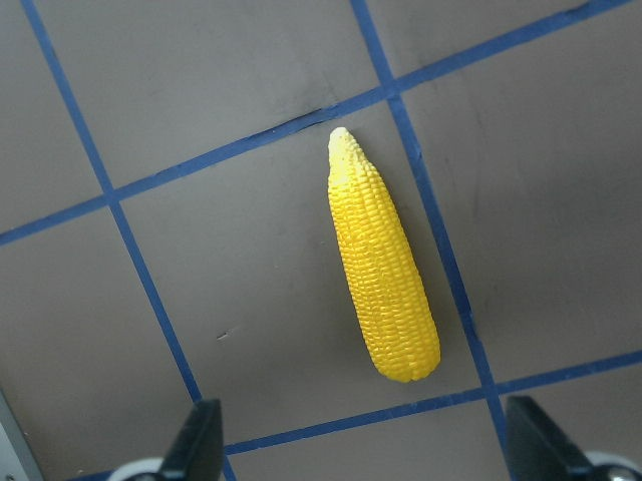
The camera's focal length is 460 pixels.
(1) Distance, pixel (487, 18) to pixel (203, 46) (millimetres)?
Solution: About 200 millimetres.
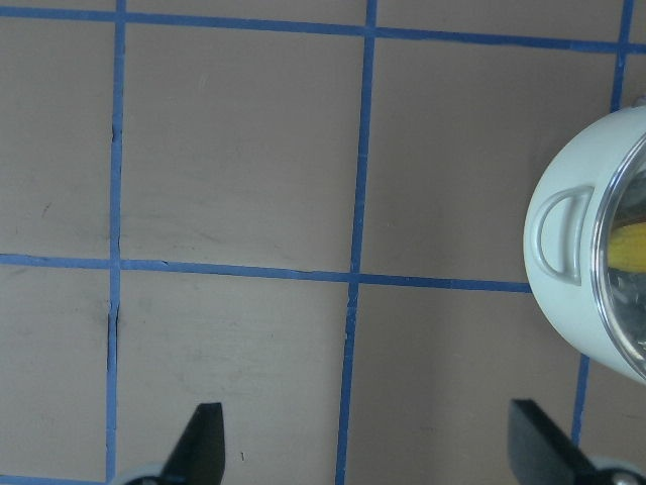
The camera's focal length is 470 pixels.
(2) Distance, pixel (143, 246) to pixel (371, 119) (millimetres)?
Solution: About 258 millimetres.
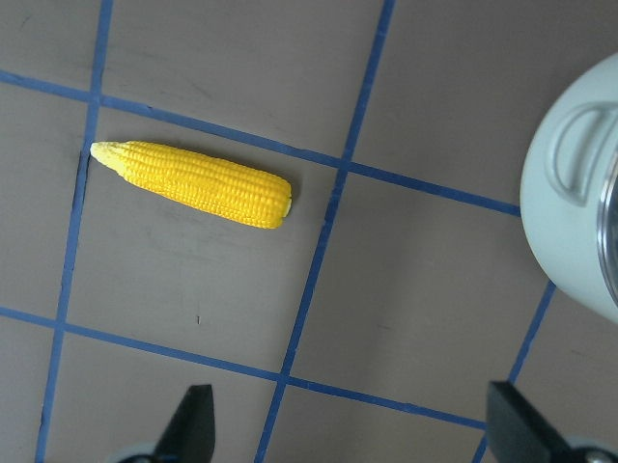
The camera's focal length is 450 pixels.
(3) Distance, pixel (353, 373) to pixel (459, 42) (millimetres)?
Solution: About 345 millimetres.
